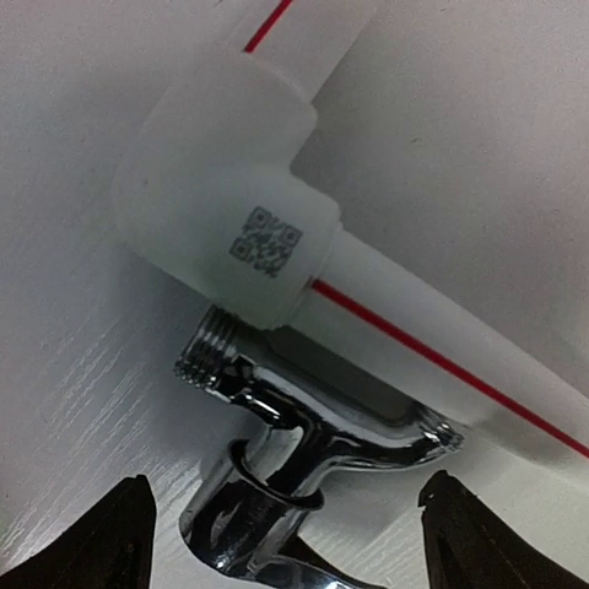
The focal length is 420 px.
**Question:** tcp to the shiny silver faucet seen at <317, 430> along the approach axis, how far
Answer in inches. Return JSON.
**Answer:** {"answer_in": 0.5}

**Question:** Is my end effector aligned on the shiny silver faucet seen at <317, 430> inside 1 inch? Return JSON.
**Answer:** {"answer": true}

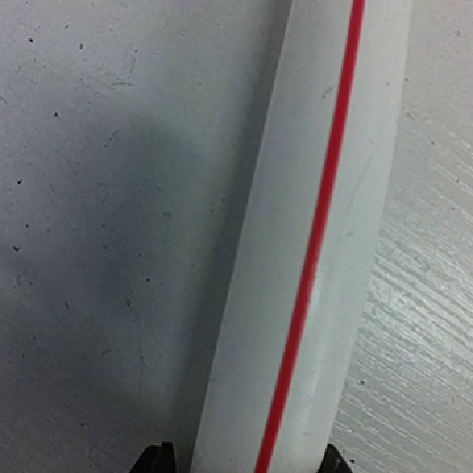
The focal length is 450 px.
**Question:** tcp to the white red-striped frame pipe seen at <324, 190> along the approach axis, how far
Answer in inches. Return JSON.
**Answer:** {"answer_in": 0.9}

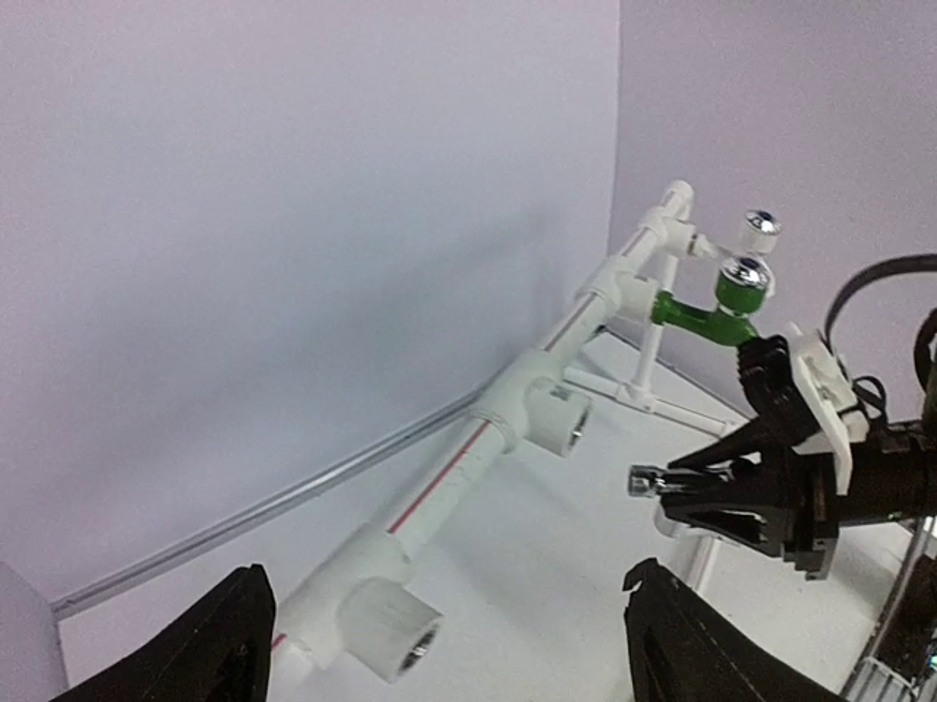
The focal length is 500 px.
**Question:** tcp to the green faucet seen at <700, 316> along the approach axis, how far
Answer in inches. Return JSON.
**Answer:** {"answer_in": 10.0}

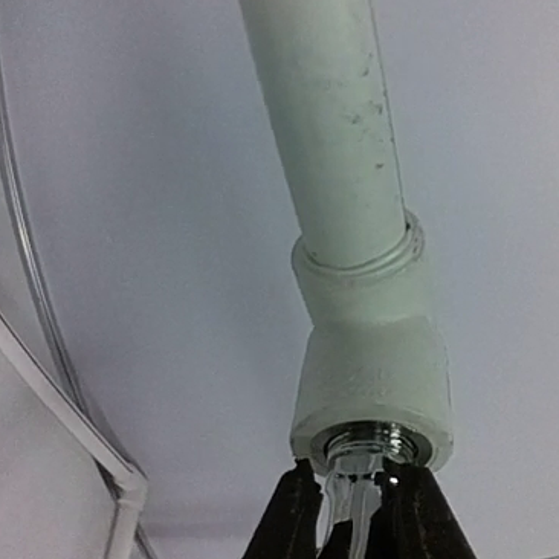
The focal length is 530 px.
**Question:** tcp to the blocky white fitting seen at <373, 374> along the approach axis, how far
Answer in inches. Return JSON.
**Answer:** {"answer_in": 0.8}

